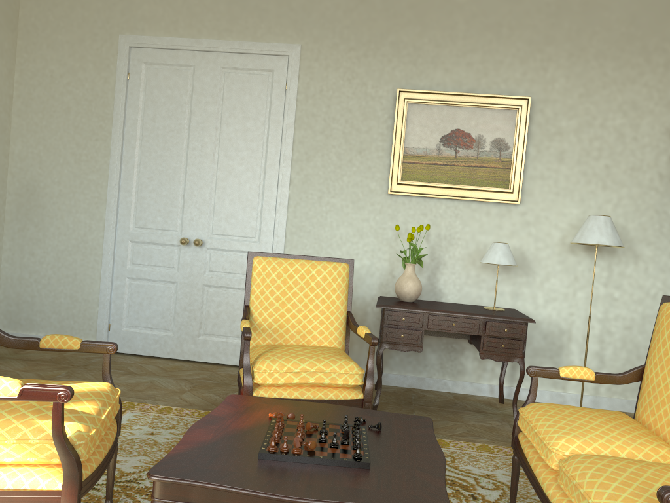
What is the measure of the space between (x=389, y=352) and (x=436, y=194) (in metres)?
1.39

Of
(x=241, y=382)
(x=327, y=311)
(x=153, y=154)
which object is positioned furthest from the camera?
(x=153, y=154)

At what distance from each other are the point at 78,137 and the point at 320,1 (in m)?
2.44

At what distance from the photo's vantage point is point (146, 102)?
16.8ft

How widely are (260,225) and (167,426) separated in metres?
2.05

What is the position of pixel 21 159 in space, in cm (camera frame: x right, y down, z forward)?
(-282, -83, 523)

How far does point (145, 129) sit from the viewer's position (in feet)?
16.8

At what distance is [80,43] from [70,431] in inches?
171

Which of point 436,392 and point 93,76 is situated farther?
point 93,76

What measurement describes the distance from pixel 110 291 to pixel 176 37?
2298mm

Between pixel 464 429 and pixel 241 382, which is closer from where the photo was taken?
pixel 241 382

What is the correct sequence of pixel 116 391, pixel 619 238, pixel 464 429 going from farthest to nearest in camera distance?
pixel 619 238 > pixel 464 429 > pixel 116 391

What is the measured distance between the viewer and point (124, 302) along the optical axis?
5168mm

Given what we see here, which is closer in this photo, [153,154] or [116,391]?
[116,391]

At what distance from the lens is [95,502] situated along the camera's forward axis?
8.13ft

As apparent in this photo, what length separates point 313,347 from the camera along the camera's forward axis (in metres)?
3.29

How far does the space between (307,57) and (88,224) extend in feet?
7.99

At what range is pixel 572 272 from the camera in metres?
4.77

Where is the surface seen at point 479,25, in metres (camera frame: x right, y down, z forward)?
(1.20, -1.87, 4.81)

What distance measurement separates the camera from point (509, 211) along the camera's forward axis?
4.81 m

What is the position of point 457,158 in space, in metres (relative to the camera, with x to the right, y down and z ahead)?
(1.02, -0.78, 4.83)

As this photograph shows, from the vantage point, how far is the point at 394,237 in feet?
16.1

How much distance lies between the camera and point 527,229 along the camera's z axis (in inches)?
189
